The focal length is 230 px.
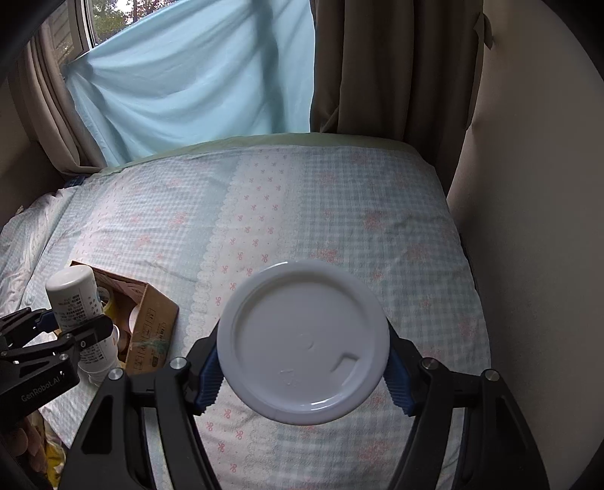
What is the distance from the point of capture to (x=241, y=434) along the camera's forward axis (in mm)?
259

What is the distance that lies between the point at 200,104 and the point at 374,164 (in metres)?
0.756

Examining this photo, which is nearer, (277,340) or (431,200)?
(277,340)

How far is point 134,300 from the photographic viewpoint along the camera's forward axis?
371mm

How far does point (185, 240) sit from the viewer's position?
45.4 cm

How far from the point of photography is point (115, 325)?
357 mm

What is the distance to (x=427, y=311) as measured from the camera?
0.329 m

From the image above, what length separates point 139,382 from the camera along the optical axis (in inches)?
2.43

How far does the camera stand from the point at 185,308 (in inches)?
14.88

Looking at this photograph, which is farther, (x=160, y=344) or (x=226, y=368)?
(x=160, y=344)

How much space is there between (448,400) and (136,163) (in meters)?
1.028

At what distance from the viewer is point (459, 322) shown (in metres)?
0.313

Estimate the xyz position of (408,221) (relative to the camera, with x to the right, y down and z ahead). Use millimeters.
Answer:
(212, -74, 428)

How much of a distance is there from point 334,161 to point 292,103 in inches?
16.79

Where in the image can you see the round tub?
[304, 339]

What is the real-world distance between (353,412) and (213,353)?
276 mm

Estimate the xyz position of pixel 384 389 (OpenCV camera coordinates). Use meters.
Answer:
(0.116, 0.187, 0.278)

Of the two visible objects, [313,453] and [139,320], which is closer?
[313,453]
